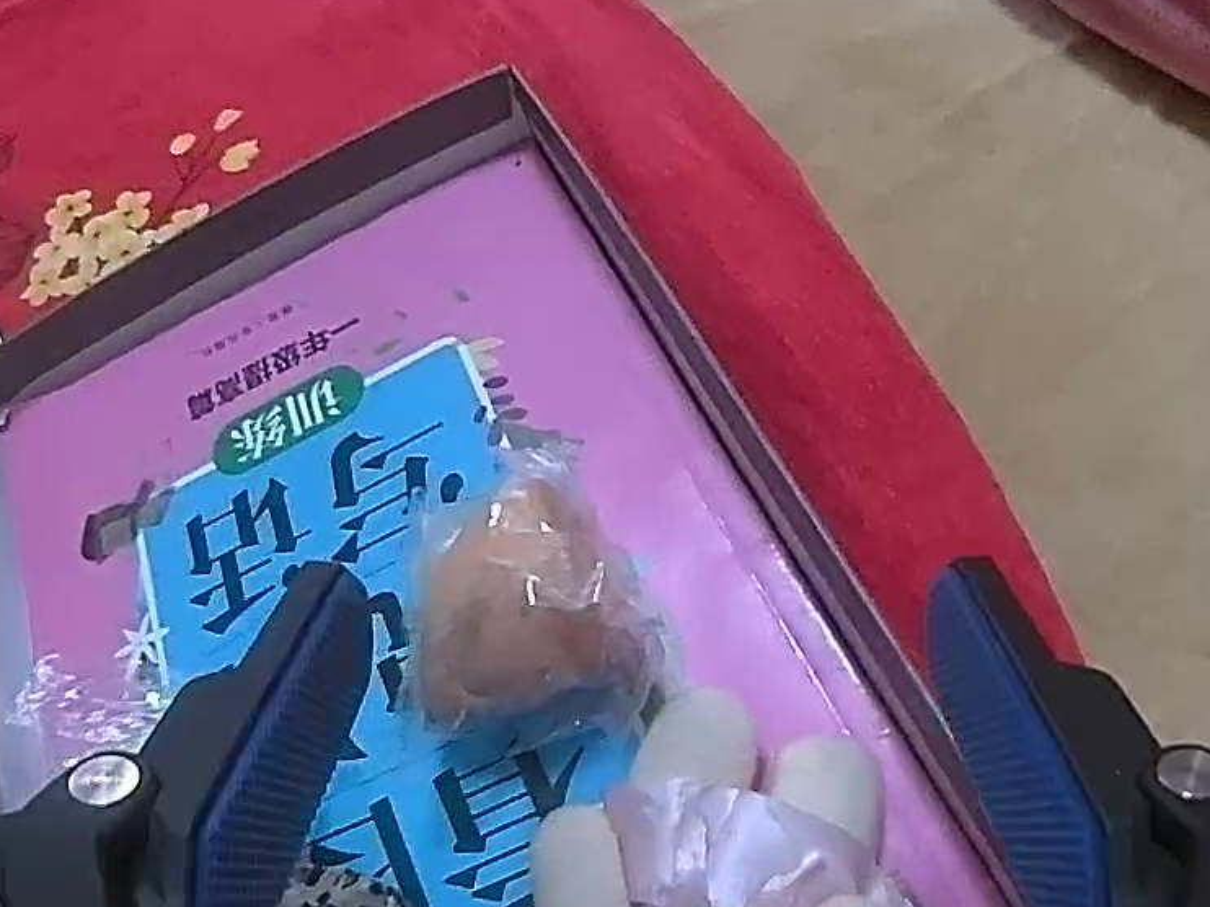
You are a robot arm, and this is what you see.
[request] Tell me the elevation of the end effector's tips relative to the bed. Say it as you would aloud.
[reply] ninety-seven millimetres
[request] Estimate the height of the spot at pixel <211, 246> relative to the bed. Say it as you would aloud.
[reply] twenty-three millimetres
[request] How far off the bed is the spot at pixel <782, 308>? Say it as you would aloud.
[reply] seventeen millimetres
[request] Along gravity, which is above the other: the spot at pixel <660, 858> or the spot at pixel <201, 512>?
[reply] the spot at pixel <660, 858>
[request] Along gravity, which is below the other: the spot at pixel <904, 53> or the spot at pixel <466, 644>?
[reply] the spot at pixel <904, 53>
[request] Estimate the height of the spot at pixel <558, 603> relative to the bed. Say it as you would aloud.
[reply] forty-six millimetres
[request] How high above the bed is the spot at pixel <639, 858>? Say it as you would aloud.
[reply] thirty-three millimetres
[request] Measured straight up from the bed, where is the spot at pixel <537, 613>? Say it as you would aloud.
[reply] forty-five millimetres
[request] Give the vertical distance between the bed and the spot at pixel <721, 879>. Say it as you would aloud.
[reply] thirty-four millimetres
